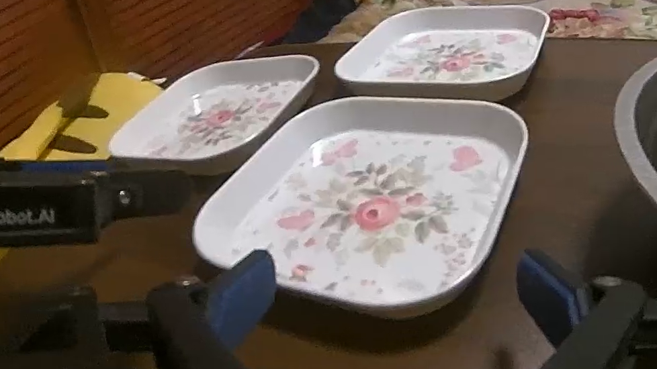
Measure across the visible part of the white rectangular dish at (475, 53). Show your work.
True span ≈ 14.9 cm
Opposite edges: (346, 53), (539, 53)
Span in the image = 539 − 346 = 193 px
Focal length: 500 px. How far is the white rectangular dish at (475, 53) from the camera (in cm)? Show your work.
Distance from the camera = focal length × true span / span in the image = 500 × 14.9 / 193 = 38.6 cm
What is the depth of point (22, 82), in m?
0.66
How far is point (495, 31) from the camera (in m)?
0.42
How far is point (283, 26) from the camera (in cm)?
126.1
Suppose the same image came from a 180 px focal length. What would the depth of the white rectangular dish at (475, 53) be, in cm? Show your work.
Distance from the camera = focal length × true span / span in the image = 180 × 14.9 / 193 = 13.9 cm
